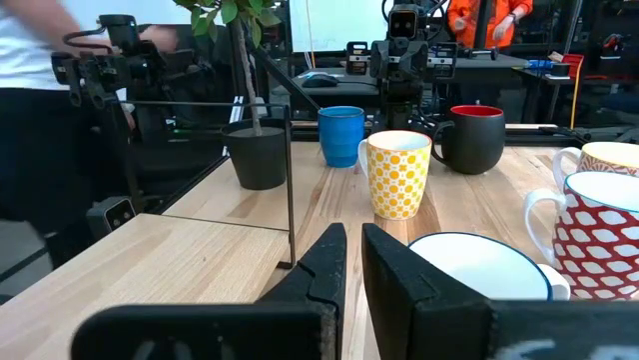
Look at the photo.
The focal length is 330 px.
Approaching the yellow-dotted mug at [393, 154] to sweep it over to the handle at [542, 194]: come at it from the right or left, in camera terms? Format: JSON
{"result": "left"}
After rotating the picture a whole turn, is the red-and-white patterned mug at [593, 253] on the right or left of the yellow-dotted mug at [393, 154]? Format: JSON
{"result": "right"}
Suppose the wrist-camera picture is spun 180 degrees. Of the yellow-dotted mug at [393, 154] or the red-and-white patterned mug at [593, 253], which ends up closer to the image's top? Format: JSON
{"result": "the red-and-white patterned mug"}
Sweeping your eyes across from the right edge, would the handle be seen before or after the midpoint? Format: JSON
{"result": "before"}
